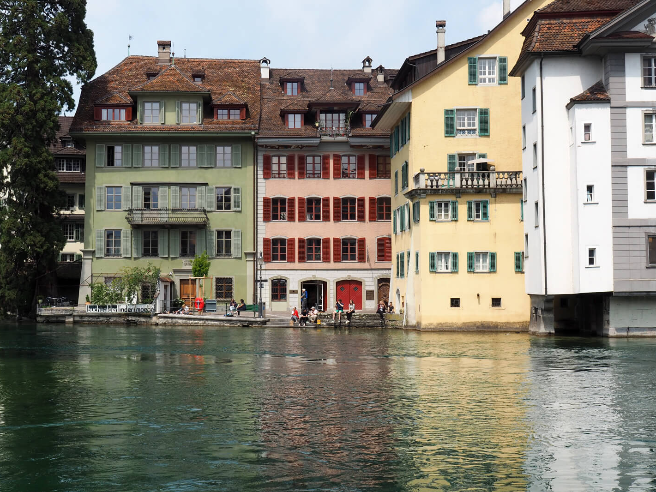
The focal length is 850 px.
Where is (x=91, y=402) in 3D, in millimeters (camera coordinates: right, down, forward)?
(-5584, 3692, 19950)

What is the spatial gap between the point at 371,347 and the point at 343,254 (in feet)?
87.9

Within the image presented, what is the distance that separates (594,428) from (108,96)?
53.5m

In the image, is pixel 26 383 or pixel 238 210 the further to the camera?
pixel 238 210

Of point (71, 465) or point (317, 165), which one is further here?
point (317, 165)

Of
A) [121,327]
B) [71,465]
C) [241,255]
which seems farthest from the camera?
[241,255]

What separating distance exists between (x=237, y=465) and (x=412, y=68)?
44476 mm

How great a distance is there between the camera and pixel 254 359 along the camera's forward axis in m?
30.8

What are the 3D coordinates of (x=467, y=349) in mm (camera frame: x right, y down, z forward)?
(5749, 4274, 35059)

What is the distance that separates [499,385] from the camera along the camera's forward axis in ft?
75.8

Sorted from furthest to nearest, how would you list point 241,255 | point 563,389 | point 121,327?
point 241,255 > point 121,327 > point 563,389

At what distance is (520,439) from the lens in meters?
15.5

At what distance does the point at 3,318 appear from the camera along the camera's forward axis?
5889 centimetres

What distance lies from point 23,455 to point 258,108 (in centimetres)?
5271

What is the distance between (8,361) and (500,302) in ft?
91.6

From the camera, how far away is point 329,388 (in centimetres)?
2227

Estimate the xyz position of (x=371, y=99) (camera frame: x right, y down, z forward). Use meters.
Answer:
(3.41, -11.40, 66.00)

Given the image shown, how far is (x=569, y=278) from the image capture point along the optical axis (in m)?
41.1

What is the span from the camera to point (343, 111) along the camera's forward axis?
2512 inches

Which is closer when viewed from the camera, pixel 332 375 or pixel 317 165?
pixel 332 375

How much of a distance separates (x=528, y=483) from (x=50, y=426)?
951 cm

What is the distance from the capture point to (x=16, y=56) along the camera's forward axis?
187 feet

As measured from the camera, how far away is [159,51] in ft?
224
